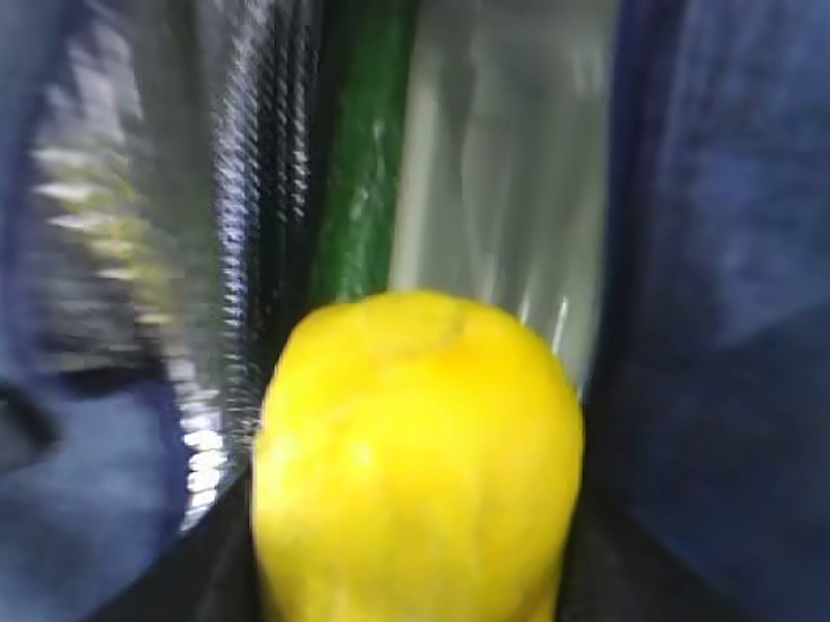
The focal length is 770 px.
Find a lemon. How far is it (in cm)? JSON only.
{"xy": [417, 449], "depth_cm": 8.4}
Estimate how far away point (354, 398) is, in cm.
8.7
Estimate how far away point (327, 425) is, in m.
0.086
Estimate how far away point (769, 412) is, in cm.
10.2
